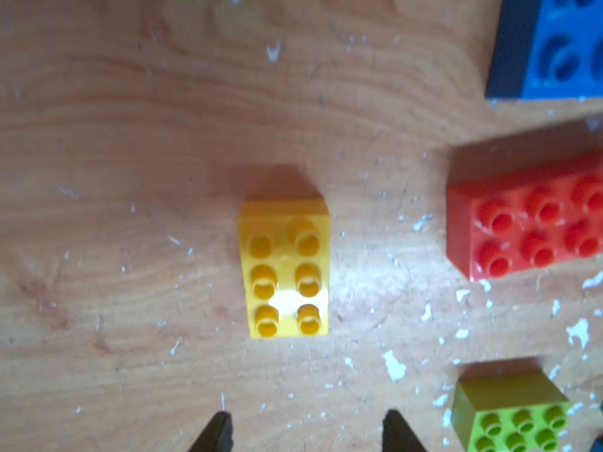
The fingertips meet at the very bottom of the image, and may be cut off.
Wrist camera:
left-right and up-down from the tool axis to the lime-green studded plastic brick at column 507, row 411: Right by 10.1 cm, down by 4.5 cm
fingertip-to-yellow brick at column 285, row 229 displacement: Left by 0.7 cm, up by 4.9 cm, forward by 3.4 cm
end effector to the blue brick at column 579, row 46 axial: 4.0 cm
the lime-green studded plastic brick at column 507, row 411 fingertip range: 11.7 cm
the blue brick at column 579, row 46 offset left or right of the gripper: Right by 7.8 cm
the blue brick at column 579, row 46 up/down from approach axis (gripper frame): Up by 9.9 cm
